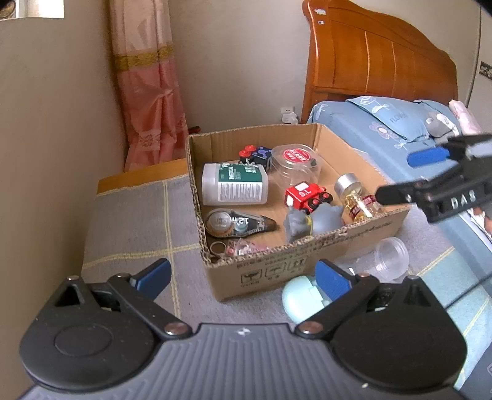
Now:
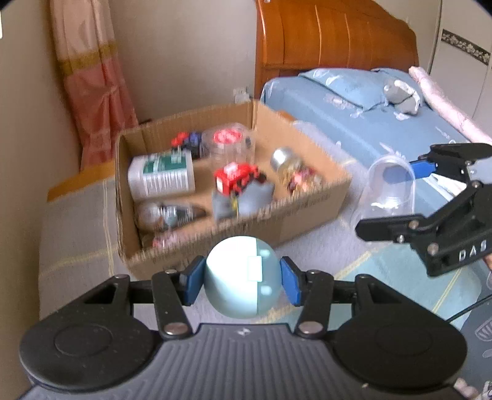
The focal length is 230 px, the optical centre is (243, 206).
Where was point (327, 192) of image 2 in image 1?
[389, 218]
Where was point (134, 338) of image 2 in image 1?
on the gripper
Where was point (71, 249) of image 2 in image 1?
[126, 243]
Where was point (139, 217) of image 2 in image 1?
[209, 222]
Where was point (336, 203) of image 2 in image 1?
[394, 229]
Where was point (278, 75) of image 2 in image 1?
[326, 98]
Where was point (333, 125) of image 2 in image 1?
[378, 154]
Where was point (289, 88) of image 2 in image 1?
[337, 113]
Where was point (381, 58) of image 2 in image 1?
[423, 89]
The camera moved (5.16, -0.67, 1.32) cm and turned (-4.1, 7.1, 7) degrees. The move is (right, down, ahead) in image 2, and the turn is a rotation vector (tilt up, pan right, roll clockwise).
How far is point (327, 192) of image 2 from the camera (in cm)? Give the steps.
In image 1: (389, 218)
Lens distortion: too large to triangulate
Estimated depth ≈ 23.1 cm
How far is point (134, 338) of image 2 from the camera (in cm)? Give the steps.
In image 1: it moves with the camera, so can't triangulate
Estimated depth ≈ 5.1 cm
